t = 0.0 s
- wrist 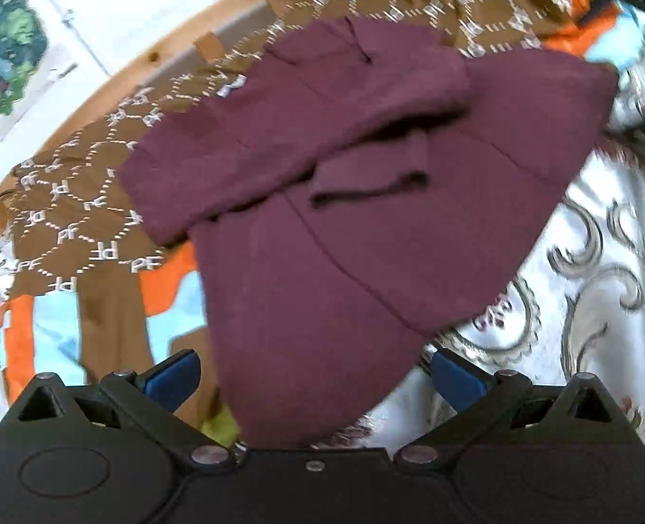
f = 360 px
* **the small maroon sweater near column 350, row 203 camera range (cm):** 24.6
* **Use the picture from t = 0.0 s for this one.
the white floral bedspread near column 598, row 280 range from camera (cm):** 16.2
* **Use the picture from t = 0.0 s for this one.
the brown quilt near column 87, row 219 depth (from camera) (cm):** 38.9
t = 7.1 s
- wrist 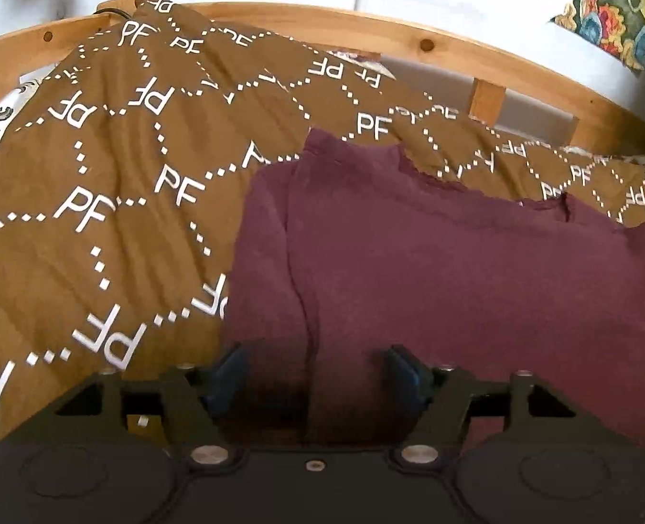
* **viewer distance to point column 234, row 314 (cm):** 18.5
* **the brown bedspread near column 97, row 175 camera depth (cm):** 17.8
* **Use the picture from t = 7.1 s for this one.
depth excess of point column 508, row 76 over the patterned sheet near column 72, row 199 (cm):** 25.0
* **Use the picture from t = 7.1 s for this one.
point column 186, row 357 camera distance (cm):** 17.3
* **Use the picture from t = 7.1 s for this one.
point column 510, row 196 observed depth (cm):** 33.0
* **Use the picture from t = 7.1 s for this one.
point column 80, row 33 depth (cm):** 31.5
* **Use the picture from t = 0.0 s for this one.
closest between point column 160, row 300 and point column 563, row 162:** point column 563, row 162
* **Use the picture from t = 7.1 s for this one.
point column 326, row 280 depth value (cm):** 20.0
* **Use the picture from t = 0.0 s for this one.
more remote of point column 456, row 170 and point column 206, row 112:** point column 206, row 112
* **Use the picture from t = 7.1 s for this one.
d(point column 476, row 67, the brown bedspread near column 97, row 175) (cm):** 47.6
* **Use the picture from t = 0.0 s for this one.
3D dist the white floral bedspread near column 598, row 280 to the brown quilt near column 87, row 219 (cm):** 52.2
